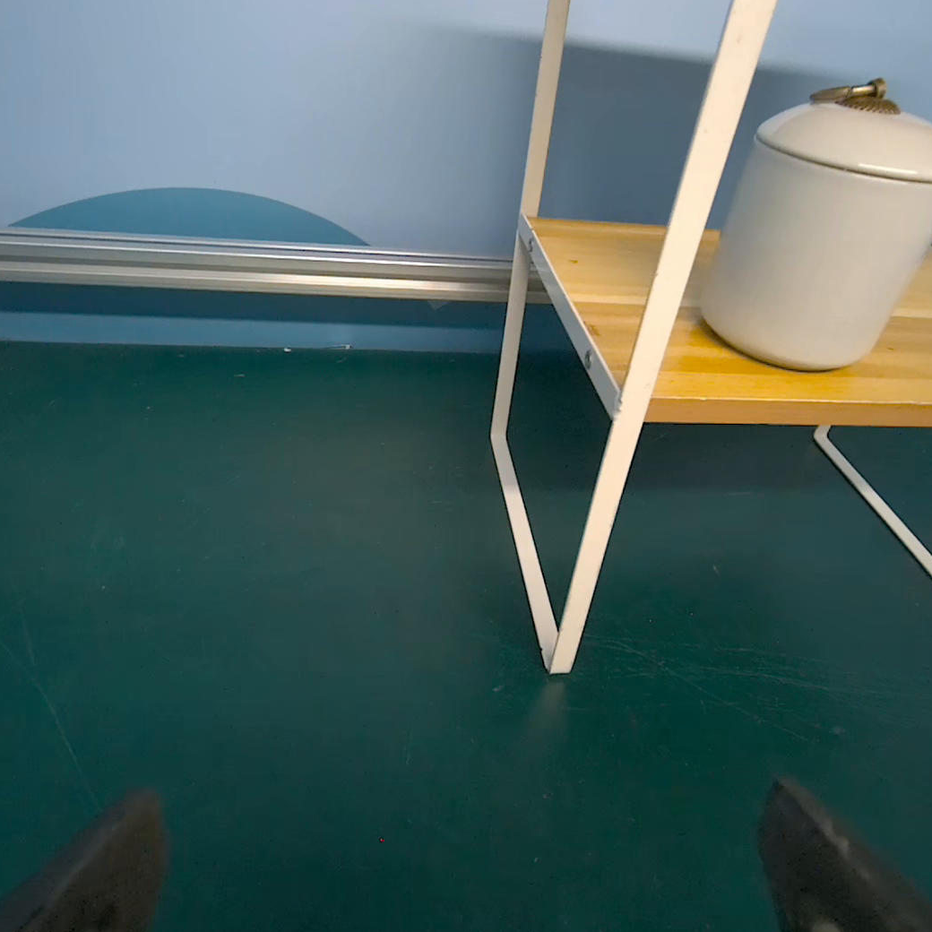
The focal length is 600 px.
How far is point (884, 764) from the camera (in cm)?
29.8
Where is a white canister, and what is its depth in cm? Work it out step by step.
Pixel: (850, 184)
Opposite edges: (740, 178), (916, 269)
Apparent size = sqrt((916 - 740)**2 + (269 - 178)**2) = 198 px
Actual size ~ 7.1 cm
Distance = focal length * actual size / apparent size = 600 * 7.1 / 198 = 21.5 cm
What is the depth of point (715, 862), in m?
0.258
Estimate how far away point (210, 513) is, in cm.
37.5
